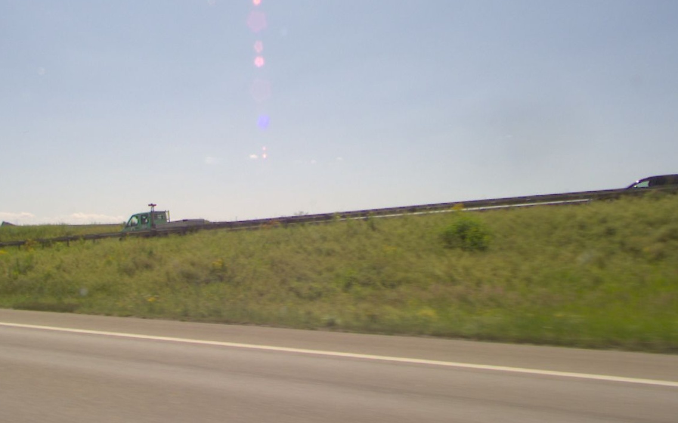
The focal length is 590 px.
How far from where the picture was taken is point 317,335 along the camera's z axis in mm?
11800

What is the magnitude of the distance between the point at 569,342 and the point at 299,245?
14.6 m

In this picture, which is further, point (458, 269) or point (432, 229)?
point (432, 229)

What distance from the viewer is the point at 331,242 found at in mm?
24107

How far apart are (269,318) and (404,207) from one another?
1333cm

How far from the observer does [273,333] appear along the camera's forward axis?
39.3ft

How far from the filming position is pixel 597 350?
10.9 m

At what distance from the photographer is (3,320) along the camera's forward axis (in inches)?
542

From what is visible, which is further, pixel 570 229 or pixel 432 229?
pixel 432 229

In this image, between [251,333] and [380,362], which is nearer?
[380,362]

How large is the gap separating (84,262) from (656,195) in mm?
24665

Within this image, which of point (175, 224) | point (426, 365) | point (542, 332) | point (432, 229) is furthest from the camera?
point (175, 224)

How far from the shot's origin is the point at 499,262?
19438mm

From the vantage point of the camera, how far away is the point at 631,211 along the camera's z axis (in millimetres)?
21814

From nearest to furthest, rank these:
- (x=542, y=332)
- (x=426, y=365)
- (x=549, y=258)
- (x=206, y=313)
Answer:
1. (x=426, y=365)
2. (x=542, y=332)
3. (x=206, y=313)
4. (x=549, y=258)

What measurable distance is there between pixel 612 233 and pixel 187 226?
1938 centimetres

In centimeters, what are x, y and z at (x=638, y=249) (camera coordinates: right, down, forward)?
(890, 116, 1888)

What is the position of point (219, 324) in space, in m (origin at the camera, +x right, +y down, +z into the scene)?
(-2.87, 2.59, 13.67)

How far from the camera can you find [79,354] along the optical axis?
8969 mm

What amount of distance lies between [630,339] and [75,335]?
1049cm

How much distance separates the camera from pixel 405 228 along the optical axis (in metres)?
24.5

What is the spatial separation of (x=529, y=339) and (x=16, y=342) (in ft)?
31.5

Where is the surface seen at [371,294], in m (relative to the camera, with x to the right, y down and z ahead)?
(1.01, 2.55, 18.95)
